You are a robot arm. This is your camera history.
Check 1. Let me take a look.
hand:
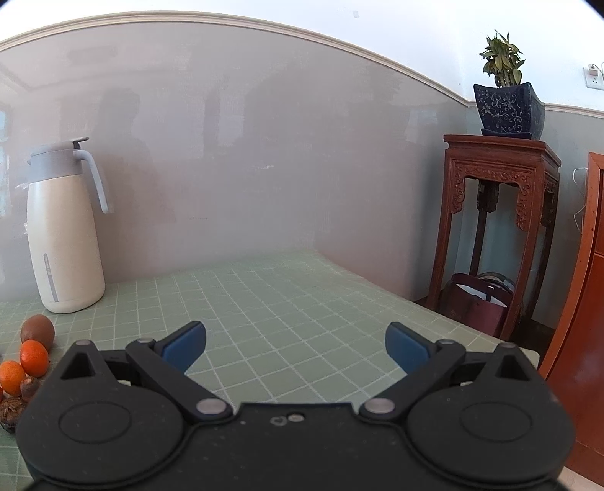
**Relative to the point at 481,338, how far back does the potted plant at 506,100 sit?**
About 24.0 cm.

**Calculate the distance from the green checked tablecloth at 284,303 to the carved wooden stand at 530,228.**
About 57.8 cm.

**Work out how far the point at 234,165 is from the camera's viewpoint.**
About 54.5 cm.

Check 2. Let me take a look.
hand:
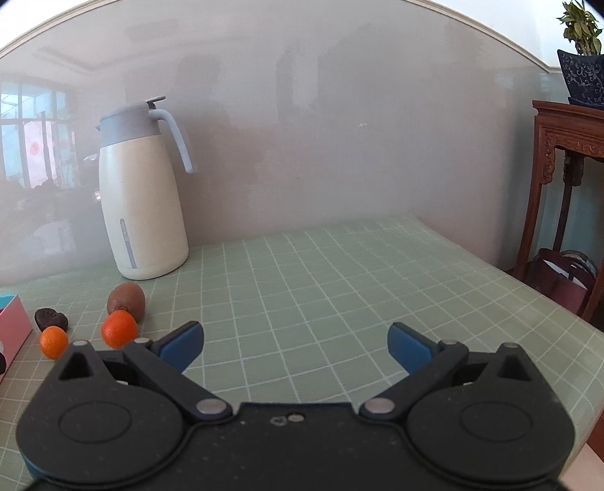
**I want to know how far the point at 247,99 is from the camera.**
About 44.8 cm.

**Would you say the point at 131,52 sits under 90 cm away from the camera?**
Yes.

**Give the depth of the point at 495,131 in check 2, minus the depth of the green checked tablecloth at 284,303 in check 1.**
21.2 cm.

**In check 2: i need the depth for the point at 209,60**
About 40.4 cm.

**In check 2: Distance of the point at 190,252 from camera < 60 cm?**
Yes.

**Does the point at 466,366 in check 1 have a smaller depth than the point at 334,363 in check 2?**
Yes.

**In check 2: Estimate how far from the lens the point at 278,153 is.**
About 49.6 cm.

